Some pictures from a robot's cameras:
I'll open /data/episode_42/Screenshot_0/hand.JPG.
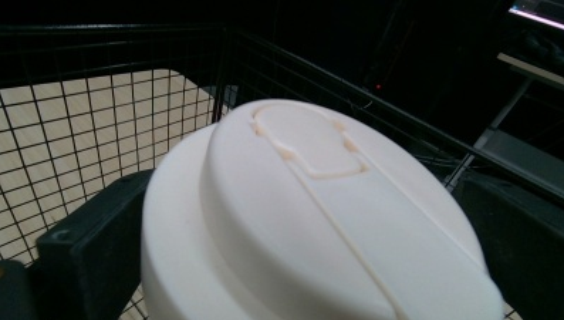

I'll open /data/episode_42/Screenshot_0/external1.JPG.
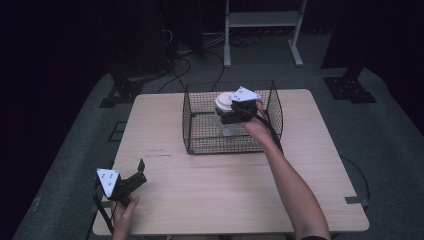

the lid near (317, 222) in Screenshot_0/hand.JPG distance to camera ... 5.6 cm
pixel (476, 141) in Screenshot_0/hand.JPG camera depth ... 154.0 cm
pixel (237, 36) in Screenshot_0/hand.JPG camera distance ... 22.2 cm
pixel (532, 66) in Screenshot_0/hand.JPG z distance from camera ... 104.7 cm
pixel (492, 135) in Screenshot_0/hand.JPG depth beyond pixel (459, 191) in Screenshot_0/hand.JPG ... 141.4 cm
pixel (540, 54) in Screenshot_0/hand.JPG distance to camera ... 102.4 cm
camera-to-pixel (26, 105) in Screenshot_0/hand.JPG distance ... 34.9 cm
